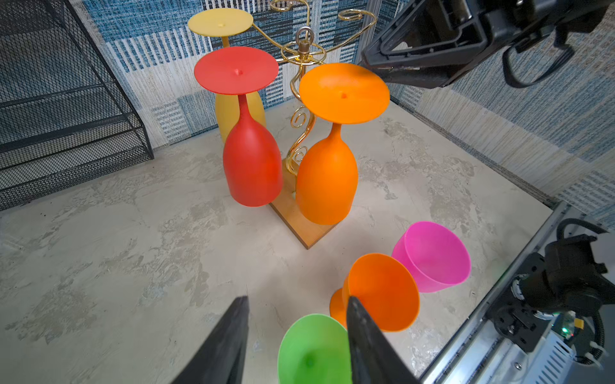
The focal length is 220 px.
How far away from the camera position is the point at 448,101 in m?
0.678

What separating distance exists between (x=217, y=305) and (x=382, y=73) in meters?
0.422

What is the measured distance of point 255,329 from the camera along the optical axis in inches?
14.64

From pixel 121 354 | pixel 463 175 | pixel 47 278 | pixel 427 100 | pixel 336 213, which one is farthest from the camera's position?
pixel 427 100

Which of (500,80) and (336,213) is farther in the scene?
(500,80)

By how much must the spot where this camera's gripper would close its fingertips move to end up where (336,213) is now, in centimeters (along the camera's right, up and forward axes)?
(5.3, 1.8, 18.0)

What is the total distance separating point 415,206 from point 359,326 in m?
0.524

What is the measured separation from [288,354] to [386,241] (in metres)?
0.303

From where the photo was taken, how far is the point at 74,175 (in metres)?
0.525

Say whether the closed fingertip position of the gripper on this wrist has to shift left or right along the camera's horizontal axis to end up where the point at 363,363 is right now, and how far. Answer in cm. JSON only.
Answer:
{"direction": "right", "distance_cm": 2.5}

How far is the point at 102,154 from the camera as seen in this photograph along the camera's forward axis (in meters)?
0.532

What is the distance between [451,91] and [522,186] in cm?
32.1

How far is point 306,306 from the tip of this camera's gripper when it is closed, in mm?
339

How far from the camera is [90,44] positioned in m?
0.399

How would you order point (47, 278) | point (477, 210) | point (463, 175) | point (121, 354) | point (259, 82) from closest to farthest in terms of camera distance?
point (259, 82) < point (121, 354) < point (47, 278) < point (477, 210) < point (463, 175)

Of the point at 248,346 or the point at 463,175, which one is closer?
the point at 248,346

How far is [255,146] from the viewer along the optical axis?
25.2cm

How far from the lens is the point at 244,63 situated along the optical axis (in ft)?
0.677

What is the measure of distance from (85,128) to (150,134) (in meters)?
0.142

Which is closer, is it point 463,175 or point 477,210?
point 477,210

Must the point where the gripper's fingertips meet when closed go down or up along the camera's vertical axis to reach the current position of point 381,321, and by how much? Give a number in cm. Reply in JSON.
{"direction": "down", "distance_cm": 11.5}

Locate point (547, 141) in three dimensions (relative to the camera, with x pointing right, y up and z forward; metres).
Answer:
(0.618, 0.101, 0.526)

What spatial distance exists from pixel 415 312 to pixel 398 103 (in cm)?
76.9

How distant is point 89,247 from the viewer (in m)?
0.449

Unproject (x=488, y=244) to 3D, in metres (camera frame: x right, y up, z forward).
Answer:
(0.427, -0.121, 0.473)

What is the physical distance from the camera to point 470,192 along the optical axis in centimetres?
55.4

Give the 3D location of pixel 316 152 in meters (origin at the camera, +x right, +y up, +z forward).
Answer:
(0.024, 0.036, 0.246)
